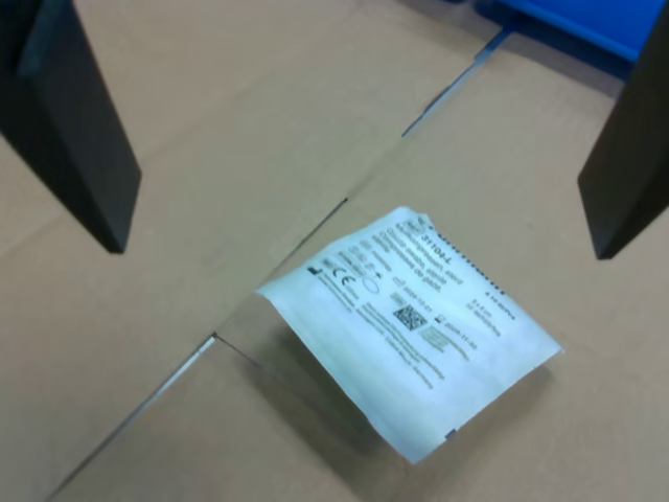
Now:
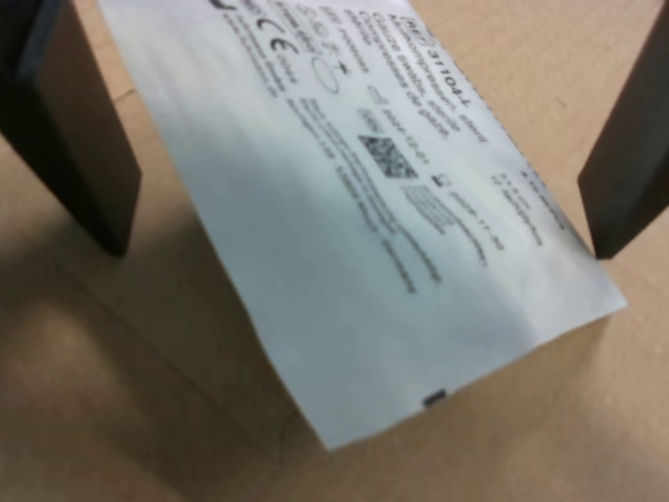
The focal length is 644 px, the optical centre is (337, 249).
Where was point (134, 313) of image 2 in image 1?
[288, 400]
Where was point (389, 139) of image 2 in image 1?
[409, 305]
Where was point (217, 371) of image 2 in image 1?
[335, 426]
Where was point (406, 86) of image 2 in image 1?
[413, 266]
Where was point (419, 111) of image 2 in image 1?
[422, 279]
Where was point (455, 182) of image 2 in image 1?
[447, 316]
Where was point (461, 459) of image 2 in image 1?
[462, 458]
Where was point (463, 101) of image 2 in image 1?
[446, 260]
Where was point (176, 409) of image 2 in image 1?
[320, 448]
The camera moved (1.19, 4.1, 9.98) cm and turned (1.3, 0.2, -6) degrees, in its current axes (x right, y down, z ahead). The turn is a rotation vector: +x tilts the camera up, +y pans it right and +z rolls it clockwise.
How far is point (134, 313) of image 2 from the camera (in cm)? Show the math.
Same point in image 1: (288, 400)
Lens distortion: small
With the camera's turn undone = (288, 400) rotated by (-1.3, -0.2, 6) degrees = (269, 409)
Shift in x = 269 - 134 = 135 px
Pixels from centre = 269 - 337 = -68 px
Depth = (focal length * move right - pixels from centre * move ahead) / shift = (644 * 1.19 - (-68) * 9.98) / 135 = (766.36 - (-678.64)) / 135 = 1445 / 135 = 10.7 cm
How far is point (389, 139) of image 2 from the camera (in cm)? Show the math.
Same point in image 1: (409, 305)
Lens distortion: small
With the camera's turn undone = (409, 305) rotated by (-1.3, -0.2, 6) degrees = (400, 327)
Shift in y = 327 - 139 = 188 px
Pixels from centre = 327 - 249 = 78 px
Depth = (focal length * move down - pixels from centre * move ahead) / shift = (644 * 4.1 - 78 * 9.98) / 188 = (2640.4 - 778.44) / 188 = 1861.96 / 188 = 9.9 cm
